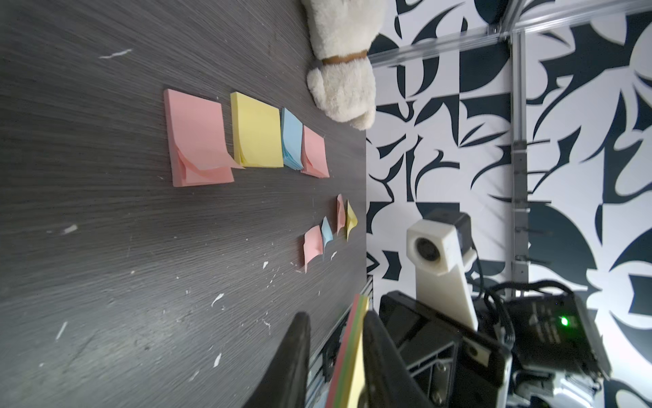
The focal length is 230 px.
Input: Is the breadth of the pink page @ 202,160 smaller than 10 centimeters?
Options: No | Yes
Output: Yes
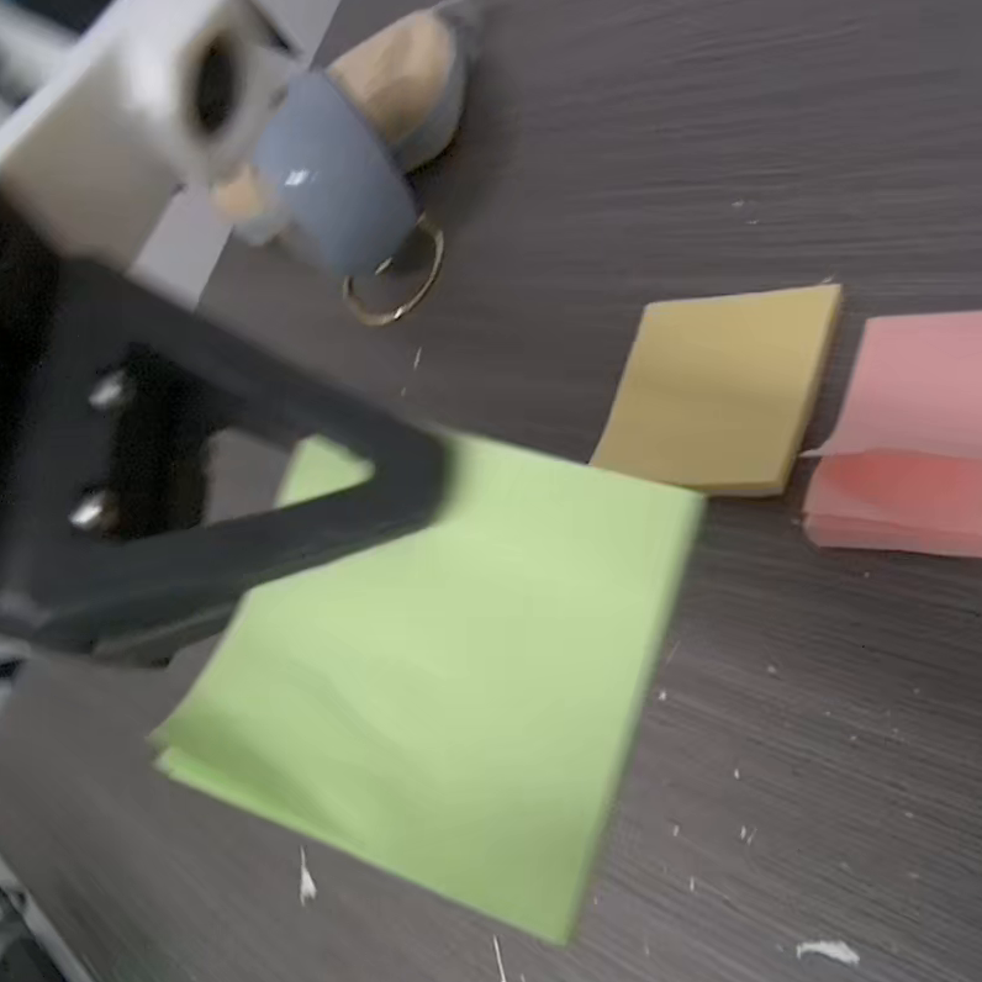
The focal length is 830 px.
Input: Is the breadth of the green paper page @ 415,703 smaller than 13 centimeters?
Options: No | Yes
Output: Yes
